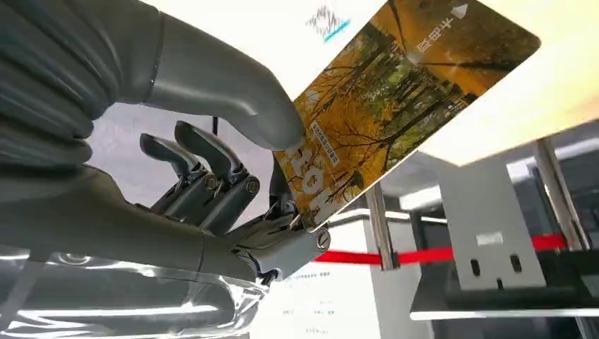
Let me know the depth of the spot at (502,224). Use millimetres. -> Looks like 851 mm.
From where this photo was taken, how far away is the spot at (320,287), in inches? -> It's about 116.6 in away.
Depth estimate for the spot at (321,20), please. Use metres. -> It's roughly 0.178 m from the lens.
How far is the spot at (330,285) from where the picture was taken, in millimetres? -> About 2888 mm.
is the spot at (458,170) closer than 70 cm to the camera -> no
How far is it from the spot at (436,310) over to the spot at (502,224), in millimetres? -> Roughly 304 mm.
